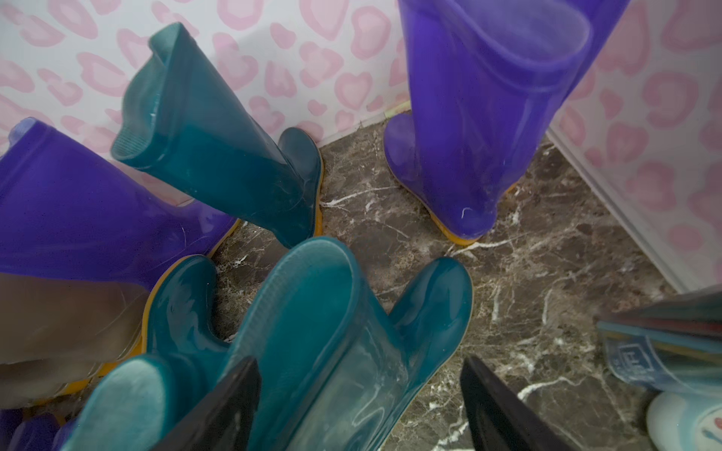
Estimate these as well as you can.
**Question:** Were the purple boot at pixel (86, 226) exchanged with an item placed at the very middle of the picture, in which direction, left or right, would the purple boot at pixel (86, 226) be carried?
**Answer:** right

**Question:** Seen from the camera, to align the gripper with the teal boot at pixel (191, 138), should I move the gripper right or left?
**Answer:** left

